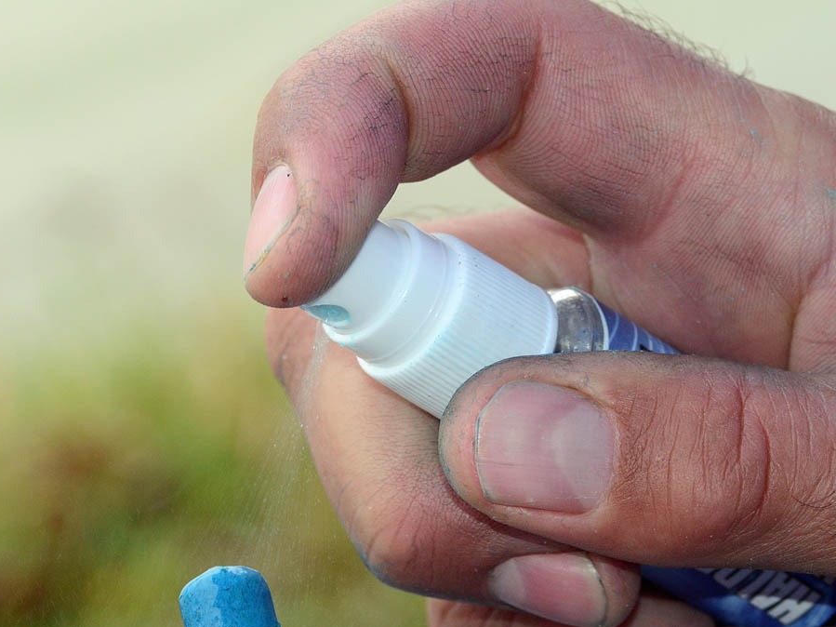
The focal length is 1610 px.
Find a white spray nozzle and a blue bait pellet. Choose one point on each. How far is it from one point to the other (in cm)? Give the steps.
White spray nozzle: at (432, 313), depth ≈ 16.8 cm
Blue bait pellet: at (227, 614), depth ≈ 15.7 cm
Offset in the image plane ≈ 3.7 cm
Depth offset = 16.8 − 15.7 = 1.1 cm
Total distance = √(offset in the image plane² + depth offset²) = √(3.7² + 1.1²) = 3.9 cm
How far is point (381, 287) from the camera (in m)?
0.165
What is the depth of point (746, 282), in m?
0.211
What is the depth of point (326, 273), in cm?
16.1
